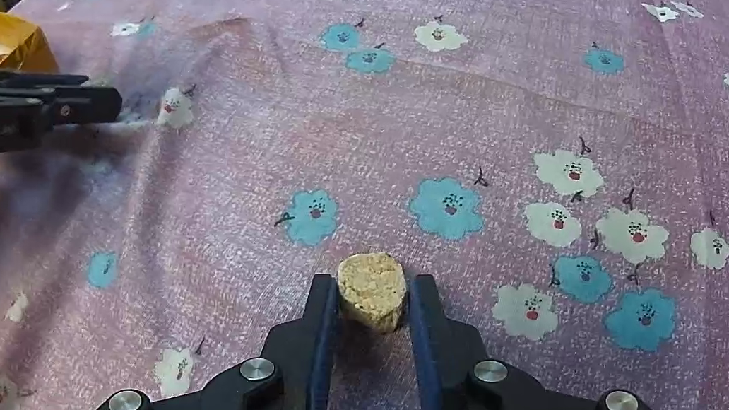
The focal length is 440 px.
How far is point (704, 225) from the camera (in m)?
0.129
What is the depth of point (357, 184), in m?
0.157
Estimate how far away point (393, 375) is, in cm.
11.3
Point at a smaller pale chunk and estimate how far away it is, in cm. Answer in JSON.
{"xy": [372, 292], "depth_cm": 11.8}
